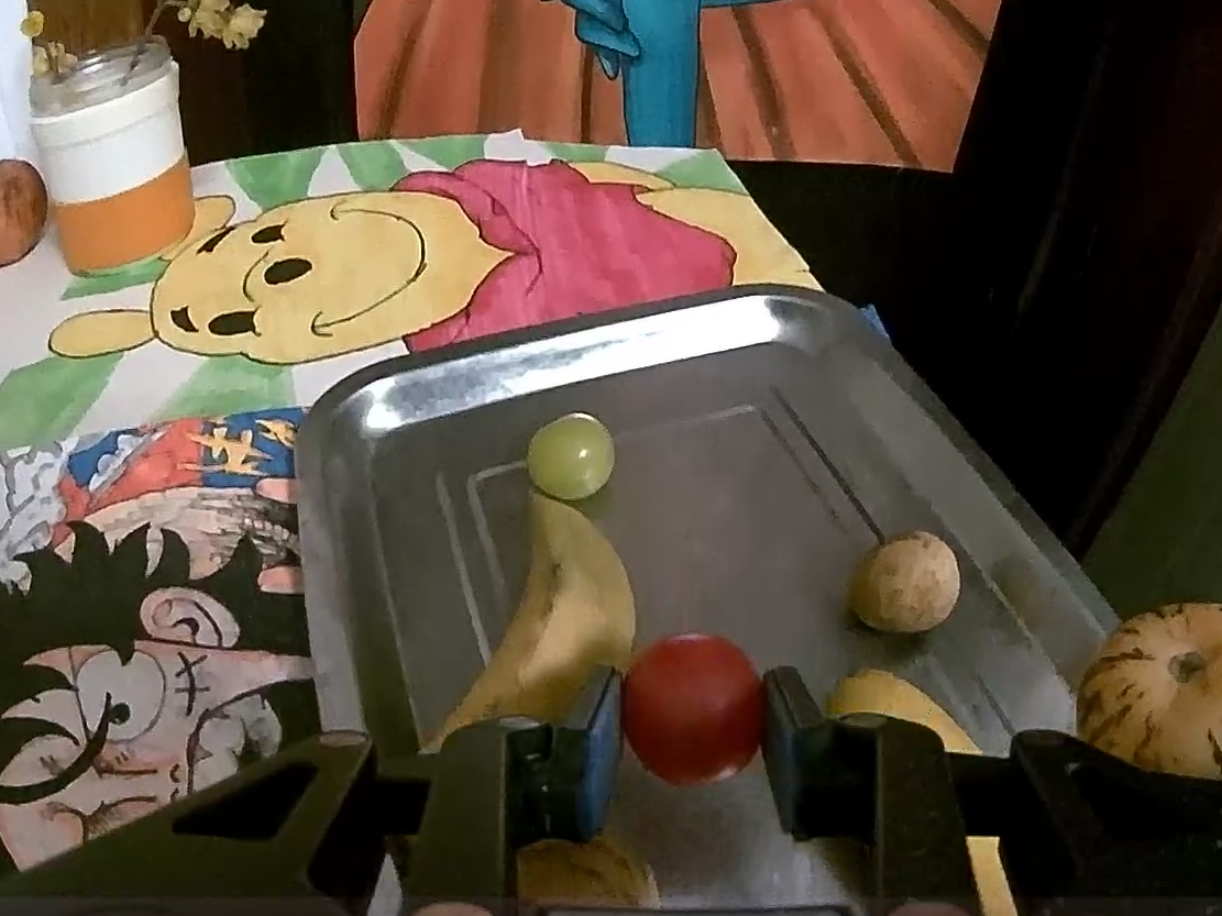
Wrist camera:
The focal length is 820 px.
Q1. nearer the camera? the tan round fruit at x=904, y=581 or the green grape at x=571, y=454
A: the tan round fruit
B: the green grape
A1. A

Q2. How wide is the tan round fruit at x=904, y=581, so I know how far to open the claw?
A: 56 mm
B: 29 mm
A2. B

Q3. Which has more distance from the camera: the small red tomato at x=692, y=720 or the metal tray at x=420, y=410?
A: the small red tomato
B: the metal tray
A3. B

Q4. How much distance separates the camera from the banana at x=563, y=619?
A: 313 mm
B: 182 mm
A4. B

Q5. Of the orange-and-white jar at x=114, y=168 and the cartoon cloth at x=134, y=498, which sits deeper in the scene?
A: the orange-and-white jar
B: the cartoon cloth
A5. A

